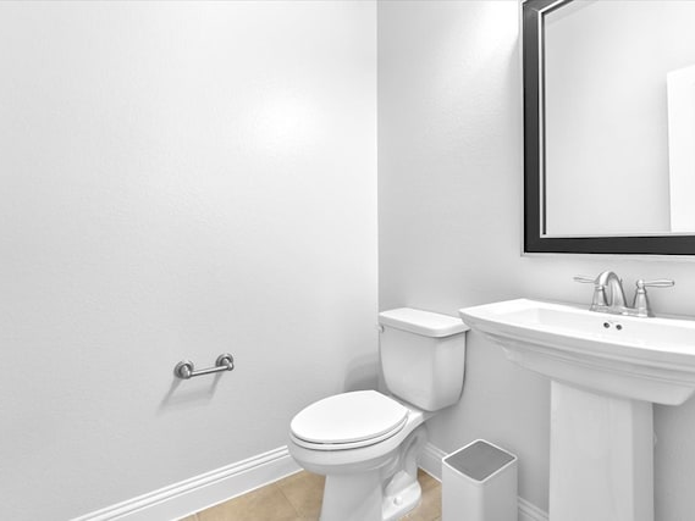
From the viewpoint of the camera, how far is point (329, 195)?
1.76 m

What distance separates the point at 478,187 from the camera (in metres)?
1.38

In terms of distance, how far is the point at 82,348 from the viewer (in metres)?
1.27

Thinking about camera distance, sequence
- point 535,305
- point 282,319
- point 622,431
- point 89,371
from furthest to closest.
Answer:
1. point 282,319
2. point 89,371
3. point 535,305
4. point 622,431

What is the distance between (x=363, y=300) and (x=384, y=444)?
2.68 ft

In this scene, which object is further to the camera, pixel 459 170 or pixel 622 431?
pixel 459 170

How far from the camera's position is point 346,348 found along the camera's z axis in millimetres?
1840

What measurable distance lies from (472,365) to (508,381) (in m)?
0.17

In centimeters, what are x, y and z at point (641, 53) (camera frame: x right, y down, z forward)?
(81, -57, 97)

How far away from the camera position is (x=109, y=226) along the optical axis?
1.30 m

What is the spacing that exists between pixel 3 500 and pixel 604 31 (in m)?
2.31

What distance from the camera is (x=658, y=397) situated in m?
0.69

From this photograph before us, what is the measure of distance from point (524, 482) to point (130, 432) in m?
1.41

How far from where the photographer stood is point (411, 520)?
1356 mm

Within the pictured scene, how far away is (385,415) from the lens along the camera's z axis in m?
1.28

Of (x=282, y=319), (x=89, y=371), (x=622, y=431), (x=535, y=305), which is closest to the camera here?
(x=622, y=431)

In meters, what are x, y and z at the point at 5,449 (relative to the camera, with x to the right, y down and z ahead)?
(-1.05, 0.58, 1.17)

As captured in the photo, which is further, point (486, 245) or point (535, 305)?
point (486, 245)

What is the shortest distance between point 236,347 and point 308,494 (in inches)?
27.1

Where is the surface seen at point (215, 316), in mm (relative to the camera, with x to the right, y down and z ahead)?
(-530, 228, 1495)

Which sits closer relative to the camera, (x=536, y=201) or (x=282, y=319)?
(x=536, y=201)

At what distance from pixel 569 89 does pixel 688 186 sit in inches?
17.9

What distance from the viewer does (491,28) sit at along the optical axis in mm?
1315
